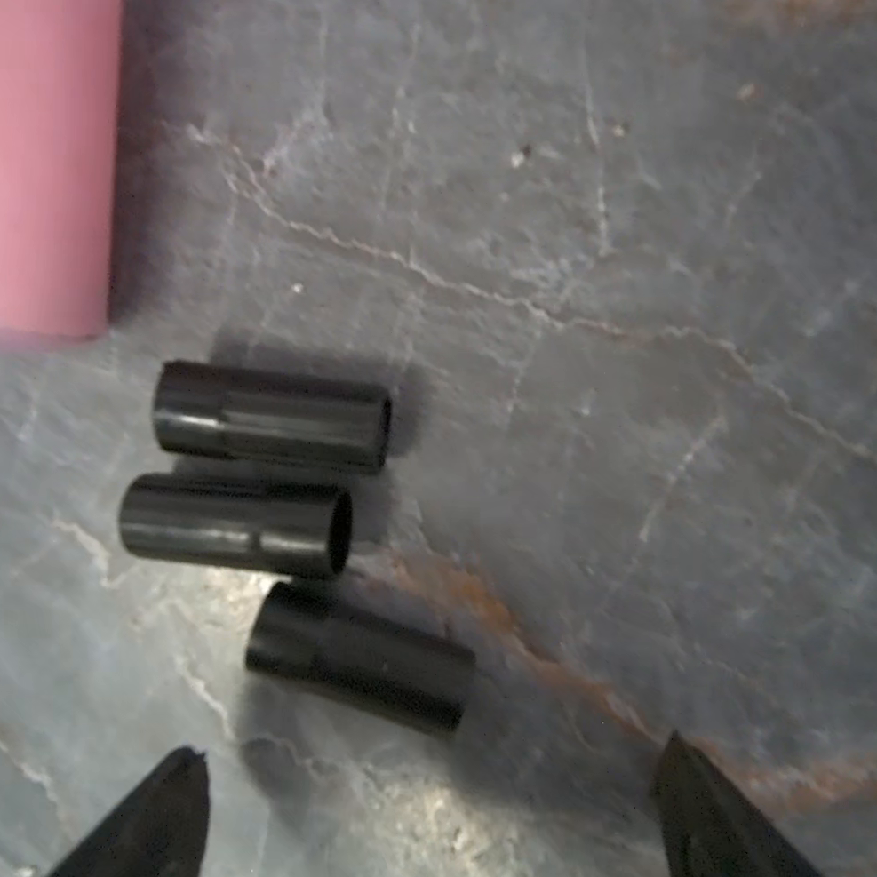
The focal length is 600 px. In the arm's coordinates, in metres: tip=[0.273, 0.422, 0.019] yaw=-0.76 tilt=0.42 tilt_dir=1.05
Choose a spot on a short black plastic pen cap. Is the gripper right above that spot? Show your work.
Short black plastic pen cap: pixel (361, 657)
Spot straight below the gripper: (434, 767)
Gap right in the picture ≈ -0.010 m
Gap up in the picture ≈ 0.021 m
Picture right, in the arm's axes = (cos(yaw), sin(yaw)) = (cos(-0.76), sin(-0.76)) = (0.725, -0.689)
Picture up, in the arm's axes = (-sin(yaw), cos(yaw)) = (0.689, 0.725)
Move = gap right × picture right + gap up × picture up = -0.010 × (0.725, -0.689) + 0.021 × (0.689, 0.725) = (0.007, 0.022) m
New position = tip + move = (0.273, 0.422) + (0.007, 0.022) = (0.280, 0.444) m
Distance to move = √(0.007² + 0.022²) = 0.023 m
Lined up (within 0.02 m)? 0.023 ≥ 0.02, so no
